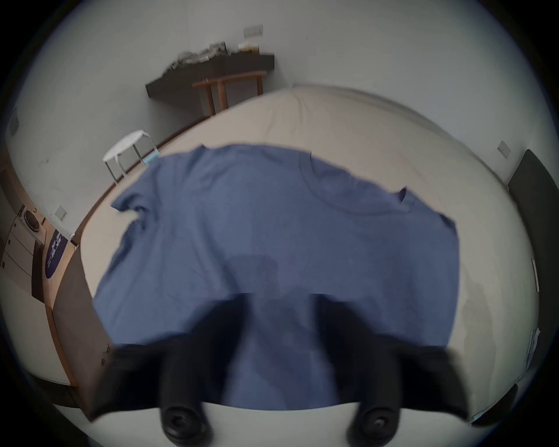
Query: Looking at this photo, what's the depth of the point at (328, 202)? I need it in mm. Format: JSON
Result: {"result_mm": 220}
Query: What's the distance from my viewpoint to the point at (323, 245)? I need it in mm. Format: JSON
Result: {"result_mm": 187}
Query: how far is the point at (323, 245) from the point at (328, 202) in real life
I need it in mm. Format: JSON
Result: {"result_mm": 65}
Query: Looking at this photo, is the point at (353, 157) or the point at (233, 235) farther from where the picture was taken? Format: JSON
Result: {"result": "point at (353, 157)"}
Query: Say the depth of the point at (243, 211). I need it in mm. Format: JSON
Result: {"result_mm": 217}
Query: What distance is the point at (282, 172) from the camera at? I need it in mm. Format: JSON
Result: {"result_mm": 255}
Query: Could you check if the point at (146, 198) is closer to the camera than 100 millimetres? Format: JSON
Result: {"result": false}
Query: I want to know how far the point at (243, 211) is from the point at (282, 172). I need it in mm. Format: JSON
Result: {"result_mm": 91}
